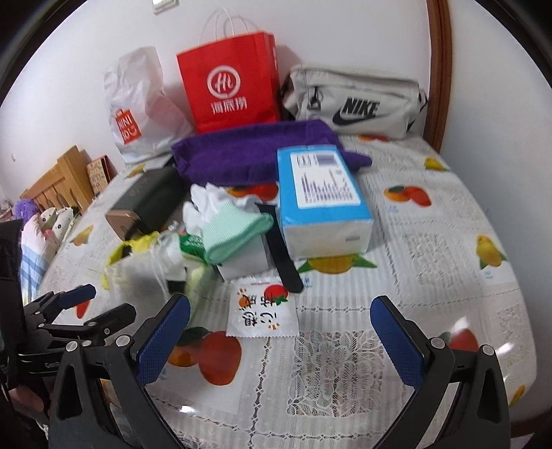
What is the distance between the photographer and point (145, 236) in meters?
0.246

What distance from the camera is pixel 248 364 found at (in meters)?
0.158

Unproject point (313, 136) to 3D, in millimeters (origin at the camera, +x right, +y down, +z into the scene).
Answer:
(64, -195, 388)

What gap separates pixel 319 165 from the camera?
250 millimetres

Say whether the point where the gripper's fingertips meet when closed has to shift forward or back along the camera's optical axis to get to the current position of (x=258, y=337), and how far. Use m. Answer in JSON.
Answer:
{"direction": "forward", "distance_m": 0.046}

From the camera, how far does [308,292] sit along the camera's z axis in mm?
202

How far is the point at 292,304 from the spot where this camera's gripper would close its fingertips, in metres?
0.072

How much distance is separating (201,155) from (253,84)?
0.694 feet

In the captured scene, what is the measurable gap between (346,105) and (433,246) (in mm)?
364

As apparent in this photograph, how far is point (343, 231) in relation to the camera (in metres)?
0.198

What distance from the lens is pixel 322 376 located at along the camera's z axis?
143 millimetres

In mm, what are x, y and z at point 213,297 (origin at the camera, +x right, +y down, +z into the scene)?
(-70, 65, 207)

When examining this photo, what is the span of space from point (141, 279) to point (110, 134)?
828 mm

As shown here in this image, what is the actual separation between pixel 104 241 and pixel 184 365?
287 mm

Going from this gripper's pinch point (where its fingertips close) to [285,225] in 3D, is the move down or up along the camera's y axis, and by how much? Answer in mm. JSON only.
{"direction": "up", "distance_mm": 45}

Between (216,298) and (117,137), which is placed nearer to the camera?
(216,298)

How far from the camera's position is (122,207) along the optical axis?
23.9 centimetres

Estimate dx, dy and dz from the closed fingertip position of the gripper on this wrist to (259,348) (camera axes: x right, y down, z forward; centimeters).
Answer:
(-2.0, 6.3, 3.9)

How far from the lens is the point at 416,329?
0.071 m

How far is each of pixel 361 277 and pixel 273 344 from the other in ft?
0.361

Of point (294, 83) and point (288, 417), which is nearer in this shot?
point (288, 417)

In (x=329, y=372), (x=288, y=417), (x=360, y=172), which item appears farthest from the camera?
(x=360, y=172)

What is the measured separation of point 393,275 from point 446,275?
0.072m

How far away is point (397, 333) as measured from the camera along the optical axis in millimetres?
76

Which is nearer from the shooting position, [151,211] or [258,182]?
[151,211]

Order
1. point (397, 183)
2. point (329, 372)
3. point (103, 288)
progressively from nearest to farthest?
point (329, 372) < point (103, 288) < point (397, 183)

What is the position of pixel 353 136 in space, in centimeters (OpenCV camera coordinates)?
(17.7, -23.9, 45.6)
